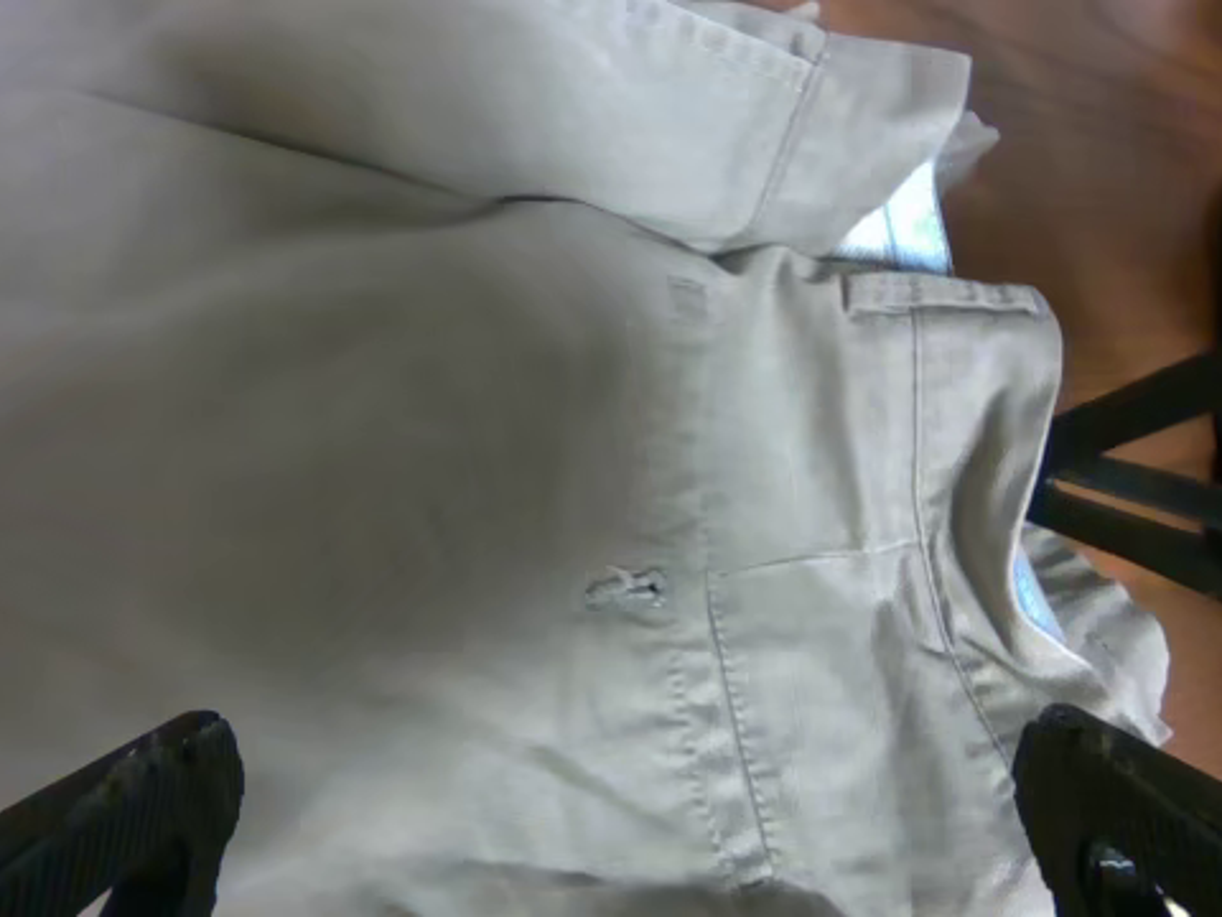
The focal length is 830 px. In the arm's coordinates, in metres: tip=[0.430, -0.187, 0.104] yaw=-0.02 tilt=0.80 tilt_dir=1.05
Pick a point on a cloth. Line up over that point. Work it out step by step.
Cloth: pixel (380, 429)
Spot straight below the gripper: (432, 703)
Error right in the picture ≈ -0.015 m
Error up in the picture ≈ 0.060 m
Picture right, in the arm's axes = (cos(yaw), sin(yaw)) = (cos(-0.02), sin(-0.02)) = (1.000, -0.020)
Picture up, in the arm's axes = (-sin(yaw), cos(yaw)) = (0.020, 1.000)
Move = error right × picture right + error up × picture up = -0.015 × (1.000, -0.020) + 0.060 × (0.020, 1.000) = (-0.014, 0.060) m
Target = tip + move = (0.430, -0.187) + (-0.014, 0.060) = (0.416, -0.127) m
Distance to move = √((-0.014)² + 0.060²) = 0.062 m
Already lined up (within 0.02 m)? 0.062 ≥ 0.02, so no
